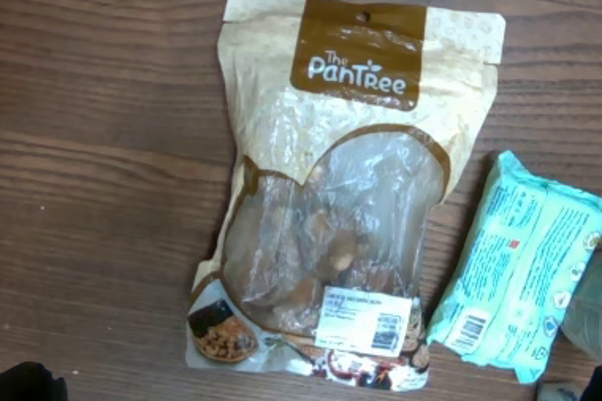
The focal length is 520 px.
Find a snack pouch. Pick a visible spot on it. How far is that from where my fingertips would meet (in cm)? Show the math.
Where the fingertips would meet: at (302, 394), depth ~ 9.5 cm
Snack pouch: at (361, 81), depth ~ 27.8 cm
Ahead = object depth - fingertip depth = 27.8 - 9.5 = 18.3 cm
Right of the fingertips ~ 3.1 cm
Down from the fingertips ~ -10.4 cm
Distance = sqrt(ahead**2 + right**2 + down**2) = sqrt(18.3**2 + 3.1**2 + (-10.4)**2) = 21.3 cm
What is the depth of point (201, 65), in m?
0.303
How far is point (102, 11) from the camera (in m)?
0.297
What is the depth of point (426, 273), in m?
0.320
